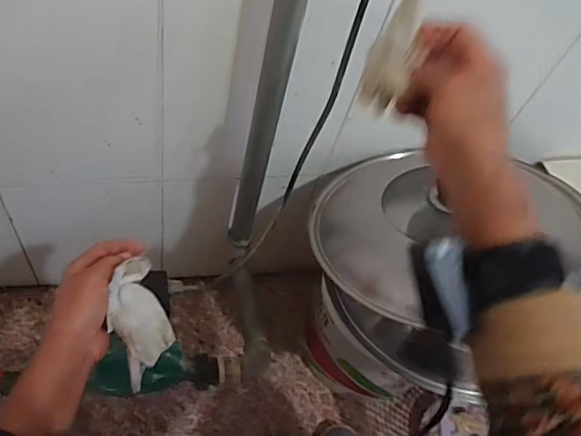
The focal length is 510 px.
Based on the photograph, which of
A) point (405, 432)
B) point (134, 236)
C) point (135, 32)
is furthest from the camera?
point (405, 432)

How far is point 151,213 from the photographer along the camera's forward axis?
0.817 meters

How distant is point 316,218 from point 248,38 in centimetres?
25.2

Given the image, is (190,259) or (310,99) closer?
(310,99)

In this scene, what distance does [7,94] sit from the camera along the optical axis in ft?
1.937

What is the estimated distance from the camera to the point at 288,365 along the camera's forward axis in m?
0.971

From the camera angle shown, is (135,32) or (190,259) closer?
(135,32)

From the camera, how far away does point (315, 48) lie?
2.075 feet

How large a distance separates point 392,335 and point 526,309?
359 mm

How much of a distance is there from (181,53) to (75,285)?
0.974 ft

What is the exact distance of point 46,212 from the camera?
0.772 m

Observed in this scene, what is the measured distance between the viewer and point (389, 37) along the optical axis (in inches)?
17.26

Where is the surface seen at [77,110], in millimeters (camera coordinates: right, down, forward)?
(-281, -143, 634)

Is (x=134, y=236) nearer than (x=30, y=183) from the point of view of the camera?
No

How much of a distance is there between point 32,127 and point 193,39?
0.274 m

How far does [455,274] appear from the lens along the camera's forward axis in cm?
37.7

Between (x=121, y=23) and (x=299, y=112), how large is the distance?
0.854ft

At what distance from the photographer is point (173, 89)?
1.998 feet

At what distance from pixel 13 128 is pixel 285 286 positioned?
1.882 ft

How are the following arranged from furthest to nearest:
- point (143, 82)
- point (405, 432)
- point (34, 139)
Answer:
point (405, 432) > point (34, 139) > point (143, 82)

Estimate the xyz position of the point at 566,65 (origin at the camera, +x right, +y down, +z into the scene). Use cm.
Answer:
(40.2, -22.9, 88.4)

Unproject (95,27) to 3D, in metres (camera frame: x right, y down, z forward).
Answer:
(-0.218, -0.213, 0.542)

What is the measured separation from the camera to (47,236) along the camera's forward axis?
31.75 inches
